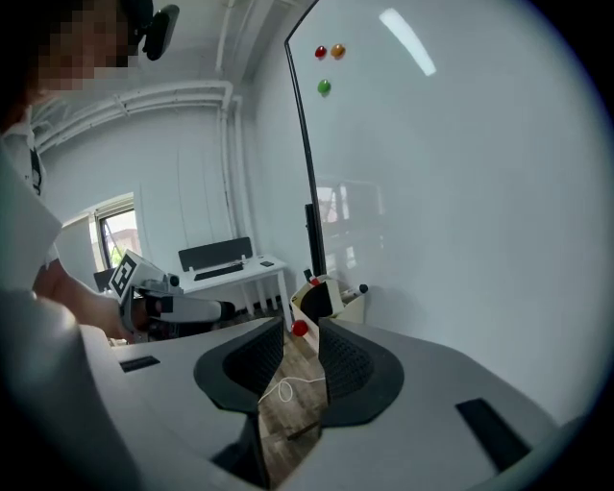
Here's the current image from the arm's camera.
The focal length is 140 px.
**In this picture, how far from the camera is the spot at (179, 230)?
A) 126.9 centimeters
B) 57.9 centimeters
C) 26.5 centimeters
D) 12.1 centimeters**
A

**From this vantage point, how far off is the box seen at (351, 306)?
A) 22.0 centimeters
B) 82.7 centimeters
C) 160.3 centimeters
D) 42.6 centimeters**
A

**Give me the depth of the spot at (311, 289).
A) 3.3 centimeters
B) 6.4 centimeters
C) 23.7 centimeters
D) 12.3 centimeters**
C

**Depth of the spot at (195, 276) from the viewer?
A) 112.5 centimeters
B) 186.0 centimeters**
A

**What distance is the spot at (308, 272) from the camera at?
A) 31.0 centimeters
B) 61.5 centimeters
C) 15.7 centimeters**
A

**For this image, determine the depth of the spot at (221, 141).
A) 135.8 centimeters
B) 221.4 centimeters**
A

**Does the spot at (370, 322) appear closer to the camera than the spot at (266, 329) in this picture?
A) Yes
B) No**
B

